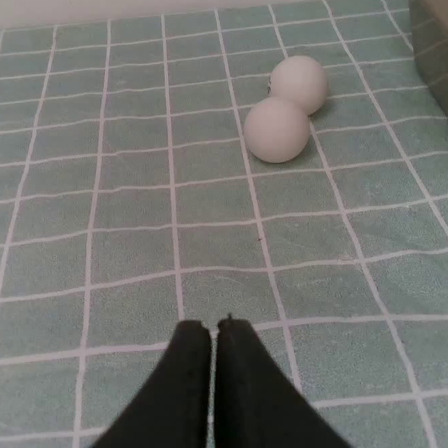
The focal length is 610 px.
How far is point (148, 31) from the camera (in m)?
0.52
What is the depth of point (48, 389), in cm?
26.9
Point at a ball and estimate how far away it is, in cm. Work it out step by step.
Location: (296, 80)
Endpoints: (274, 68), (326, 95)
Size in the image = sqrt((326 - 274)^2 + (95 - 68)^2) = 59 px
Real size: about 3.9 cm
Depth = focal length * real size / size in the image = 610 * 3.9 / 59 = 40.3 cm
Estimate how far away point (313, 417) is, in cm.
8.1
